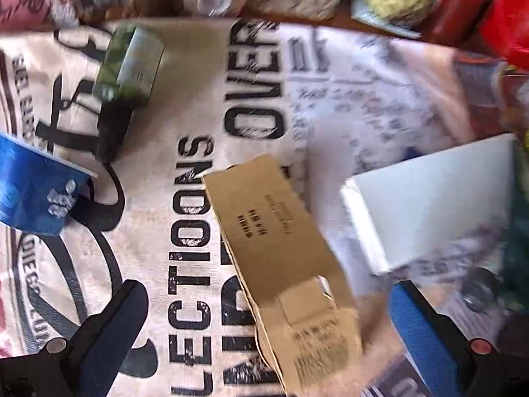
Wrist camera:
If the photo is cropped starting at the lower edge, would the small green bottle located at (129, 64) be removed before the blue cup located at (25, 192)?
no
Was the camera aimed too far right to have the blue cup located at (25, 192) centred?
yes
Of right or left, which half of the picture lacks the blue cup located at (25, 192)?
right
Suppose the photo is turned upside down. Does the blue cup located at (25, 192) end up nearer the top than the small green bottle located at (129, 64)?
yes
